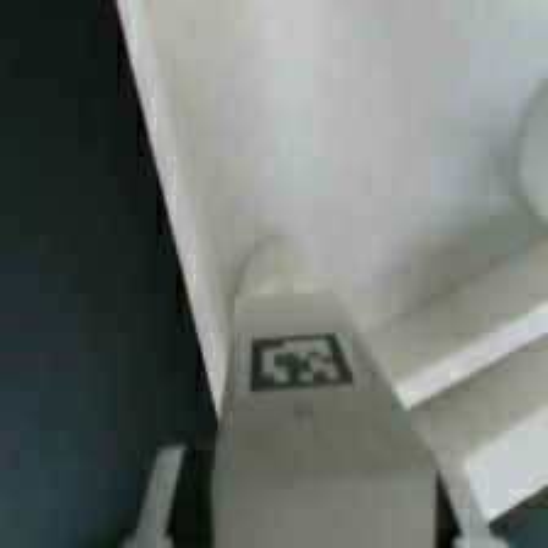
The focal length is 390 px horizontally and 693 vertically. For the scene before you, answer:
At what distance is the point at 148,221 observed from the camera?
148mm

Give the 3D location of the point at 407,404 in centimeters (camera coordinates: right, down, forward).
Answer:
(4.6, 2.7, 13.8)

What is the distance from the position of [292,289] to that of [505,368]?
0.305ft

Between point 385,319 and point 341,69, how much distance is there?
0.059 m

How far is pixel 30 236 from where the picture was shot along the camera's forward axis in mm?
145

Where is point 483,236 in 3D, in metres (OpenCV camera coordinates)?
(0.082, -0.008, 0.155)

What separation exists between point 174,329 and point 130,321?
0.056 feet

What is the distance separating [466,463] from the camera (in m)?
0.145

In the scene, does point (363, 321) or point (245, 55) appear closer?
point (245, 55)

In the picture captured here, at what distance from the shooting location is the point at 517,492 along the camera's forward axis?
0.148 meters

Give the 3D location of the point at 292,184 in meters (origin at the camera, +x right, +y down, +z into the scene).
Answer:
(0.005, -0.018, 0.146)

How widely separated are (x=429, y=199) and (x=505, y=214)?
1.25 inches

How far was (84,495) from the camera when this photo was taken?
167 millimetres

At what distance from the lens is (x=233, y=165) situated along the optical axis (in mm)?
143

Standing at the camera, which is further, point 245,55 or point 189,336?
point 189,336

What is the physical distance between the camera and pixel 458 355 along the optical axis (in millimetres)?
136

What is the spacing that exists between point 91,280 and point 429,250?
13.3 cm

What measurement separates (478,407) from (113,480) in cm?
15.1

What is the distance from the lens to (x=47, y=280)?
0.488 feet

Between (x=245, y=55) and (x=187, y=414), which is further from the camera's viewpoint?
(x=187, y=414)

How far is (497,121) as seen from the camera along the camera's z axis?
0.485 feet
